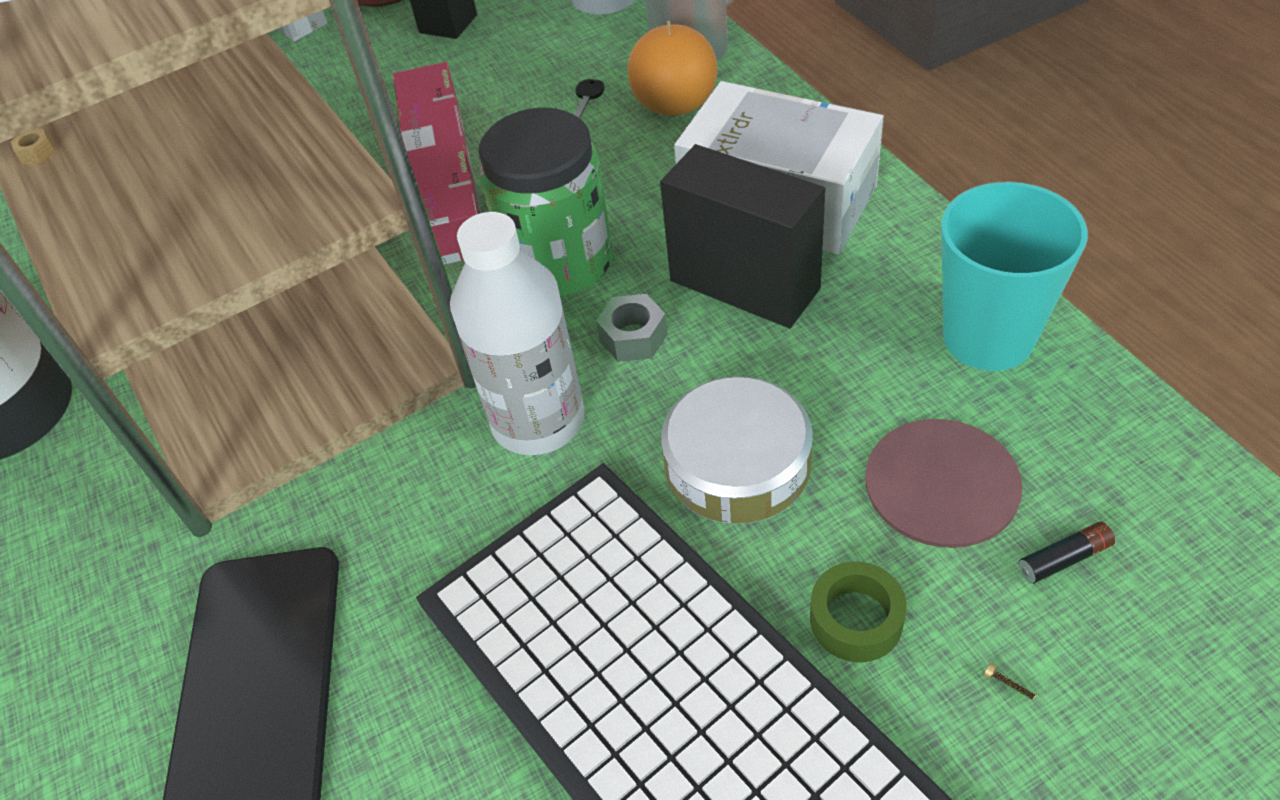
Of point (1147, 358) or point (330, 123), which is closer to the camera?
point (330, 123)

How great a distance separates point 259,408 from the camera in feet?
2.209

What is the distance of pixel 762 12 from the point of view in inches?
91.19

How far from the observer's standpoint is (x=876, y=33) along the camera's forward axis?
2226mm

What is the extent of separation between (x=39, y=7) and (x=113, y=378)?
30.6 centimetres

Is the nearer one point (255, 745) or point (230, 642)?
point (255, 745)

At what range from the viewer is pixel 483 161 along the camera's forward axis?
0.663m

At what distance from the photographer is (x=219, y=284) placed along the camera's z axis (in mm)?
550

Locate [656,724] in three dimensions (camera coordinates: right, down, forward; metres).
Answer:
(0.008, 0.156, 0.517)

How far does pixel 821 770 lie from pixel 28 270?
677mm

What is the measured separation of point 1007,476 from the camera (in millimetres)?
601

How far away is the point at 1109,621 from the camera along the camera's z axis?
54.6 cm

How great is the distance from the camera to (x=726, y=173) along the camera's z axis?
0.659 m

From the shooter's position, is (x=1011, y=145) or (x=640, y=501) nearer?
(x=640, y=501)

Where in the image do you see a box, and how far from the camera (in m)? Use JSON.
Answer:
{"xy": [744, 233], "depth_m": 0.651}

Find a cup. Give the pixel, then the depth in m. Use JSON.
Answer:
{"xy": [1011, 241], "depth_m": 0.647}

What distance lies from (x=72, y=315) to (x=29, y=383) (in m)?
0.163

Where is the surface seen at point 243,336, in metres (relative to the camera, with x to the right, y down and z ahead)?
(-0.264, -0.042, 0.715)

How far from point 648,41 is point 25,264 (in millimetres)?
498
